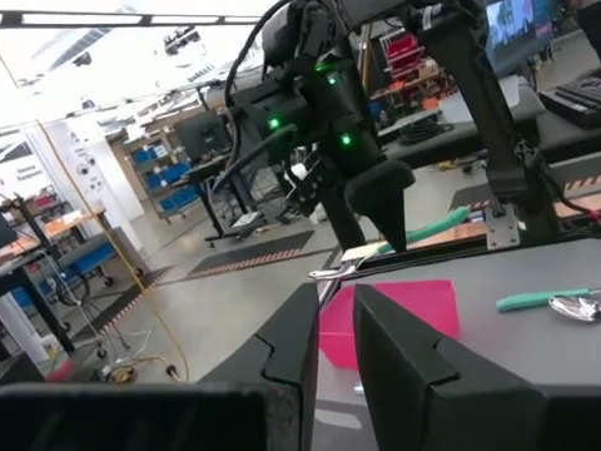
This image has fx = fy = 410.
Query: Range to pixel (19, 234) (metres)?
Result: About 3.3m
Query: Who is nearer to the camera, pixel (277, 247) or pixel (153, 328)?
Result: Pixel (153, 328)
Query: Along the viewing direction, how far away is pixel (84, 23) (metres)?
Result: About 3.5m
